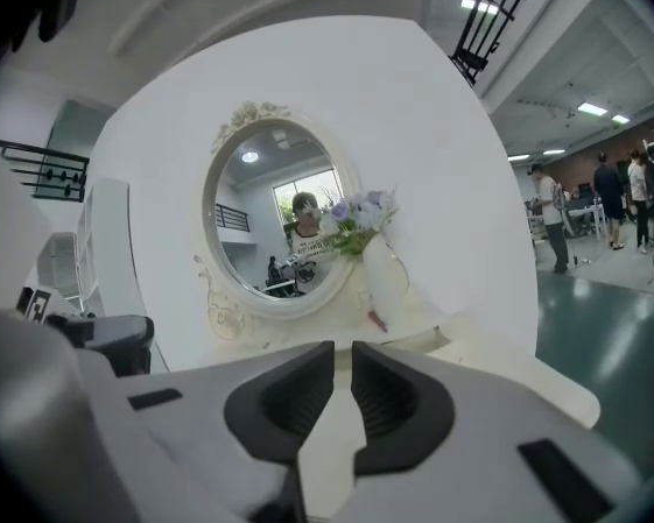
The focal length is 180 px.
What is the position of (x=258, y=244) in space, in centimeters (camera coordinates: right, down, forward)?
(-21.7, -5.4, 53.7)

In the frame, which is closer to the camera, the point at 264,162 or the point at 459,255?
the point at 459,255

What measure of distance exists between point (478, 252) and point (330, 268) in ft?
1.401

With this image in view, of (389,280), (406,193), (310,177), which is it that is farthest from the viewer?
(310,177)

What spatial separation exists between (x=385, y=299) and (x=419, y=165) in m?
0.364

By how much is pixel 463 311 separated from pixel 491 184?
1.278ft

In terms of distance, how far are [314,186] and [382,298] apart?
0.364 meters

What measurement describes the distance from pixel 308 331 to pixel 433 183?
540mm

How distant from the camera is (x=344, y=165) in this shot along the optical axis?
42.3 cm

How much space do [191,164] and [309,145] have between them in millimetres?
455

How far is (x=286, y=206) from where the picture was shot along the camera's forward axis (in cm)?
51.7

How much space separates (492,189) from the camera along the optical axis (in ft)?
1.204

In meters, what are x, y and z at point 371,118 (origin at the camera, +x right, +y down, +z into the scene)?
(0.120, -0.408, 0.404)

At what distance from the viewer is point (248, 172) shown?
524 millimetres

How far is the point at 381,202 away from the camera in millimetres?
315

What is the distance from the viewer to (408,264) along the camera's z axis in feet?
1.406

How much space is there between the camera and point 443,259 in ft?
1.362

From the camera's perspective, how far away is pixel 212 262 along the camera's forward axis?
519mm

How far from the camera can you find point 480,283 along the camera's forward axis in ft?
1.306

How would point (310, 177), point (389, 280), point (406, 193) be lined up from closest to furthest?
point (389, 280)
point (406, 193)
point (310, 177)

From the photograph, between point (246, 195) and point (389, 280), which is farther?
point (246, 195)

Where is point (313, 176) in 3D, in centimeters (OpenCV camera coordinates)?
(-4.4, -25.2, 49.0)

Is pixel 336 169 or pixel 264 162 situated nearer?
pixel 336 169
